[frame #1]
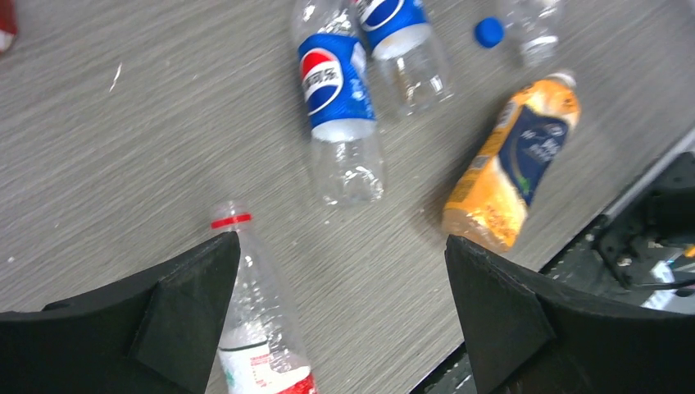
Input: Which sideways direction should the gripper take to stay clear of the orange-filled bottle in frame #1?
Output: Left.
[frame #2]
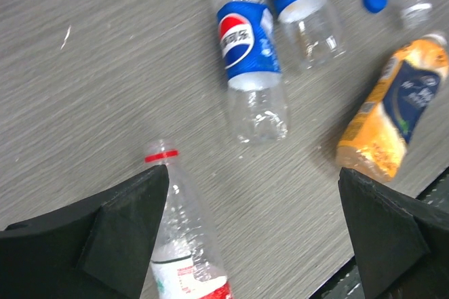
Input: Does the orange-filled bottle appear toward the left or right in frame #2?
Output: Right.
